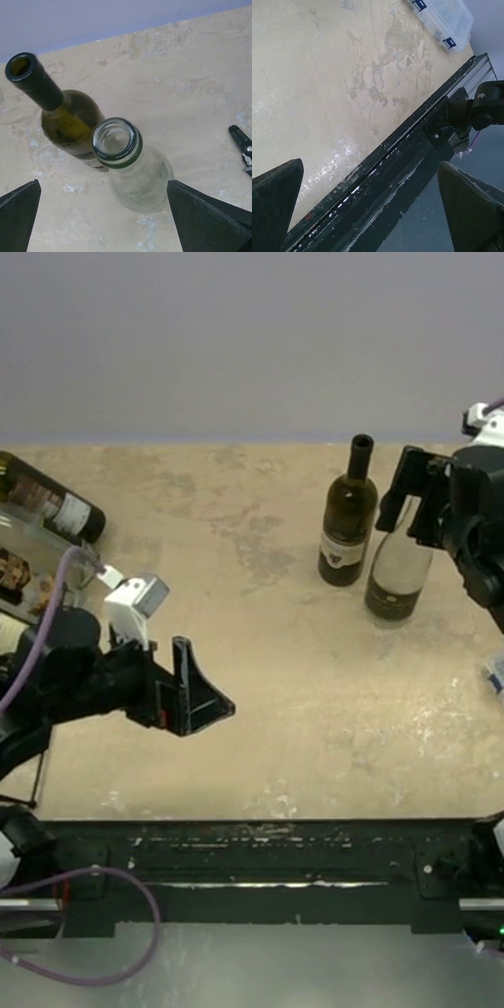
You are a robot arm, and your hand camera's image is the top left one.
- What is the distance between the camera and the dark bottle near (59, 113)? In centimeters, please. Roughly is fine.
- Roughly 23cm from the viewpoint.
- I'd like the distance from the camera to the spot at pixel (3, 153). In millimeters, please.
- About 484mm from the camera.
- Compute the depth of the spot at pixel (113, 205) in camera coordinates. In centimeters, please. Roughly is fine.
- The camera is 41cm from the spot at pixel (113, 205).
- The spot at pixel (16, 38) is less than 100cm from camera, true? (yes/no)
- Yes
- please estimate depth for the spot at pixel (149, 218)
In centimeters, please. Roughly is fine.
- That's 39cm.
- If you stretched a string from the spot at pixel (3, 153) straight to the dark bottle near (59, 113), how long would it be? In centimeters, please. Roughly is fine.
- Looks like 33cm.
